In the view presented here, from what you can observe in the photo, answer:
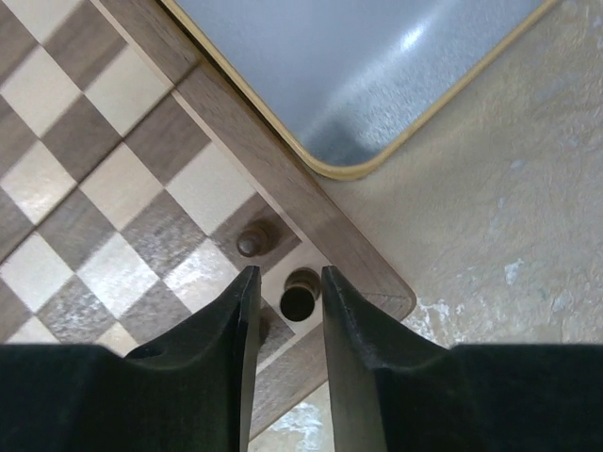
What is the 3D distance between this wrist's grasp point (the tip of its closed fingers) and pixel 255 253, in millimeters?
29

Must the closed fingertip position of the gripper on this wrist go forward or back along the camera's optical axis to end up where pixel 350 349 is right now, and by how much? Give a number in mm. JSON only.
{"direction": "back", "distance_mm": 74}

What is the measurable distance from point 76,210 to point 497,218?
200 millimetres

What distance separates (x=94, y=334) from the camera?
0.193 metres

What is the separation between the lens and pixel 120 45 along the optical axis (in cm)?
18.1

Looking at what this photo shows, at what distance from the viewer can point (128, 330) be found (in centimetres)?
19.2

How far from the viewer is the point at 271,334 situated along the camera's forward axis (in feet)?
0.612

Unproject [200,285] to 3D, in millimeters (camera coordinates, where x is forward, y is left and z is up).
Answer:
(187, 47, -28)

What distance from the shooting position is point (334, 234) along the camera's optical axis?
7.10 inches

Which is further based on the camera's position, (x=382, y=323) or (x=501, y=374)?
(x=382, y=323)

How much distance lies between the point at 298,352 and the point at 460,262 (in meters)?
0.090

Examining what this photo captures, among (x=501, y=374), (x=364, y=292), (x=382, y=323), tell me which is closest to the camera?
(x=501, y=374)

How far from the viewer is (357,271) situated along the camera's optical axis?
0.181m

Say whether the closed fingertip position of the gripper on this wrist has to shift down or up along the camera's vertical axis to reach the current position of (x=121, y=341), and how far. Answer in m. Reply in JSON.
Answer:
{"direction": "down", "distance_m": 0.037}

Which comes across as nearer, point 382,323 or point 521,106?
point 382,323

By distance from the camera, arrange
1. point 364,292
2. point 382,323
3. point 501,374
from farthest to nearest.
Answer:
point 364,292
point 382,323
point 501,374

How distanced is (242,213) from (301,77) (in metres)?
0.073

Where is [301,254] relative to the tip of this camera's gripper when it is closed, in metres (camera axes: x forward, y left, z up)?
(0.033, -0.004, 0.005)

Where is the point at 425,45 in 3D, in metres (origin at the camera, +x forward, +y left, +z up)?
(0.193, -0.058, 0.084)

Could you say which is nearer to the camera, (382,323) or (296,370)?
(382,323)

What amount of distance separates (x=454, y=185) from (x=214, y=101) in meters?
0.119

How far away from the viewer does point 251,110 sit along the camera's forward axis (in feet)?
0.595

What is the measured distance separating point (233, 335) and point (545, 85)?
0.619 feet

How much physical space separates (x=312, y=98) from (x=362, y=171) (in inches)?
2.66

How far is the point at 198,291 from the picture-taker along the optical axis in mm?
187

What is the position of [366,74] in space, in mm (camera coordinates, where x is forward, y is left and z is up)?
(196, -31, 72)

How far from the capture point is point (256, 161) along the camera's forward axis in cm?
18.0
